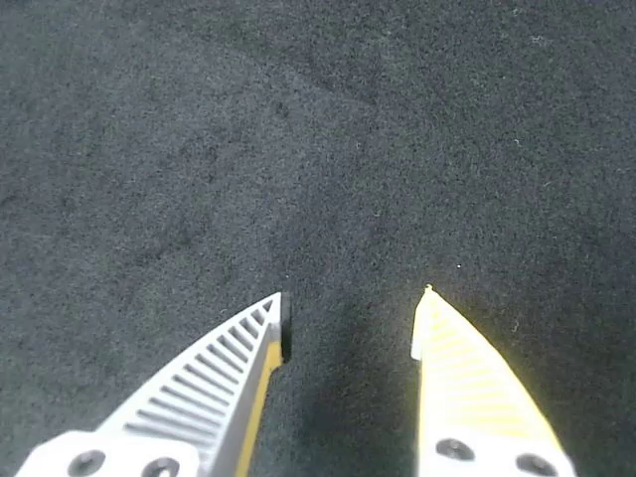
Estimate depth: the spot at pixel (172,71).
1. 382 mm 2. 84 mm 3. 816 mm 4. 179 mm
4
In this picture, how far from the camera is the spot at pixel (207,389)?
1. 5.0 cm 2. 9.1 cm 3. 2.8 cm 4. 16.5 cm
2
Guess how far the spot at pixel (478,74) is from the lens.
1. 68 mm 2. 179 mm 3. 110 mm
2
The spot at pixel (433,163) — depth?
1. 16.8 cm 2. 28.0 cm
1
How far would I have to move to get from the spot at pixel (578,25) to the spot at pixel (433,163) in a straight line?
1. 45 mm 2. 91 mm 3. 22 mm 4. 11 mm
2
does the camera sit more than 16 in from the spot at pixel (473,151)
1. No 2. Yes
1
